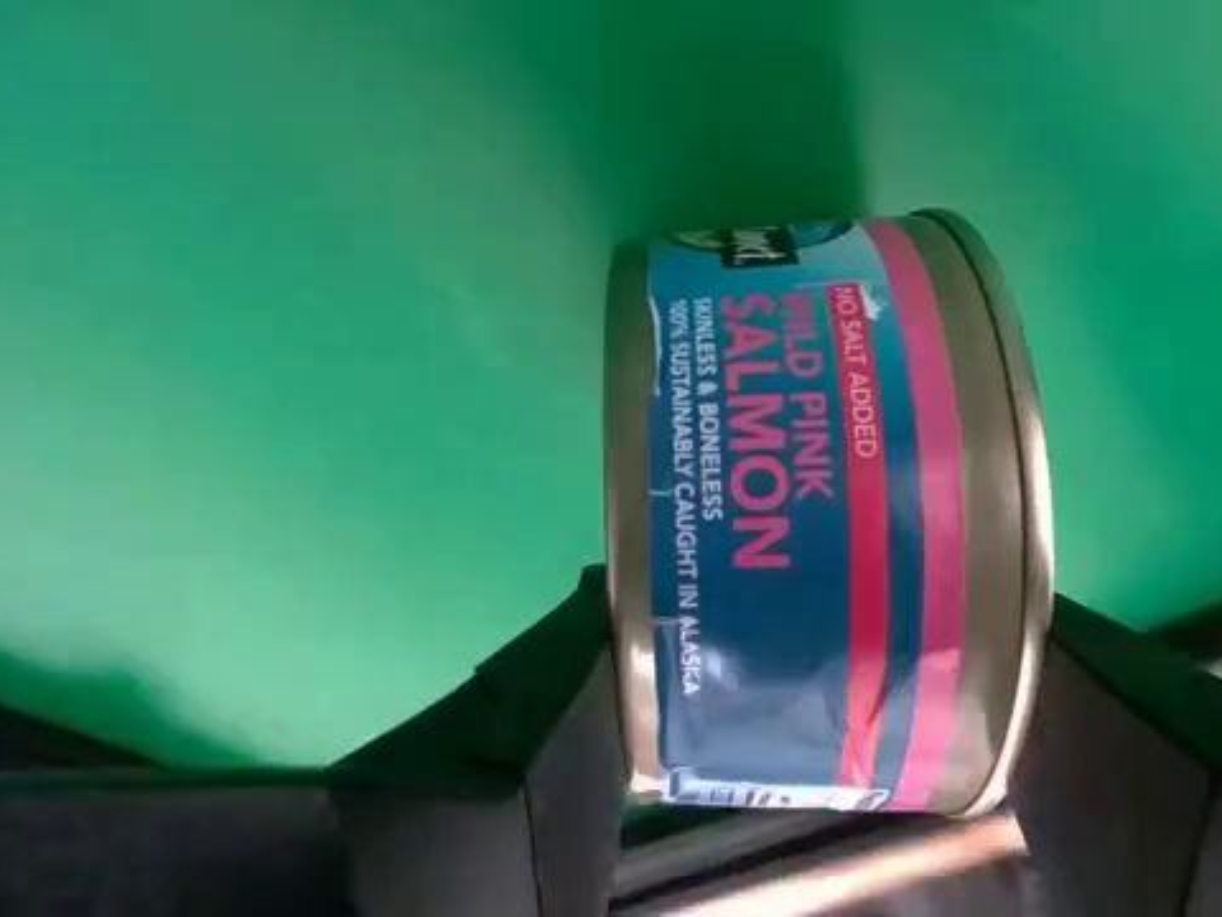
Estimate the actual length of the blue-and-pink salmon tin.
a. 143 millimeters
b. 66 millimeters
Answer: b. 66 millimeters
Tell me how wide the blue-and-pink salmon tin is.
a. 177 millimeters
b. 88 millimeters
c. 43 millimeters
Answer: c. 43 millimeters
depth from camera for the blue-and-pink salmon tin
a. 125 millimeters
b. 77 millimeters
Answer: b. 77 millimeters
